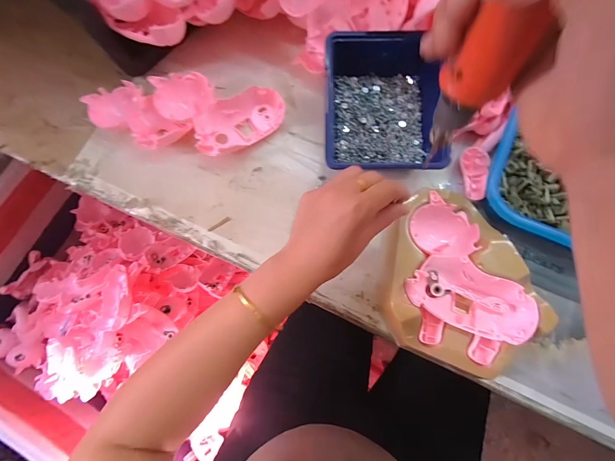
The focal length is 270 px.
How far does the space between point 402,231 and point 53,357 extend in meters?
0.718

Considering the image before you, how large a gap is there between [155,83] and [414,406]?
0.615m

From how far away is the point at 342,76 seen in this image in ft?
1.197

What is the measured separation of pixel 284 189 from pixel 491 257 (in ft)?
0.822

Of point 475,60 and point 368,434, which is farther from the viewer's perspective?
point 368,434

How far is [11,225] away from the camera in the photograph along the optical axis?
0.719m

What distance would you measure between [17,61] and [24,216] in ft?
1.723

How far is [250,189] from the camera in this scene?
36.5 cm

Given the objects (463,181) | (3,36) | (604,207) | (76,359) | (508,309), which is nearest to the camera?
(604,207)

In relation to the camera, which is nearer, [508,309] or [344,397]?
[508,309]

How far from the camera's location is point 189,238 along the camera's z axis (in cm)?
35.1

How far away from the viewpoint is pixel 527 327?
10.70 inches

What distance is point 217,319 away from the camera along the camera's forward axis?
25.2cm

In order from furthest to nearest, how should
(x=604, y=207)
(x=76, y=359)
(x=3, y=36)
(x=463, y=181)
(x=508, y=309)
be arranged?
(x=76, y=359) > (x=3, y=36) > (x=463, y=181) > (x=508, y=309) > (x=604, y=207)

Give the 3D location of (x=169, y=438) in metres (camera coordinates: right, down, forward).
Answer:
(-0.117, 0.177, 0.234)

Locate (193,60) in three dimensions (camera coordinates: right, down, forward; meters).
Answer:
(-0.174, -0.260, 0.420)

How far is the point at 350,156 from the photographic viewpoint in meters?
0.356

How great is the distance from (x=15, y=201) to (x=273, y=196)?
2.539 feet

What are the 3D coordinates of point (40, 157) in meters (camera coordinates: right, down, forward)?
(-0.367, -0.100, 0.377)

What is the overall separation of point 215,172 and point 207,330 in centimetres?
20.4

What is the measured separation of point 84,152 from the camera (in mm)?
379

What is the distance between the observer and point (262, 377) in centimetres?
47.8

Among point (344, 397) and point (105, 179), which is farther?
point (344, 397)
